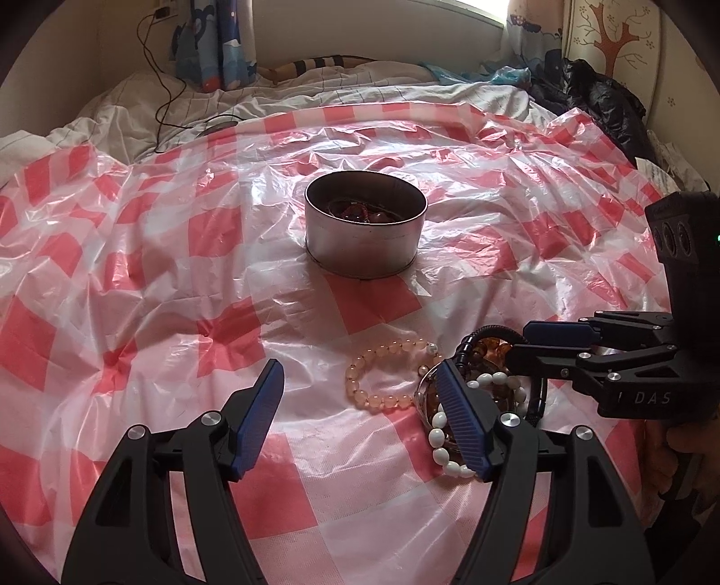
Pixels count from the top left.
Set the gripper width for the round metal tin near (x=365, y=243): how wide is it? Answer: 8.8 centimetres.
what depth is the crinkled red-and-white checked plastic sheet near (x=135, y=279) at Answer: 19.9 centimetres.
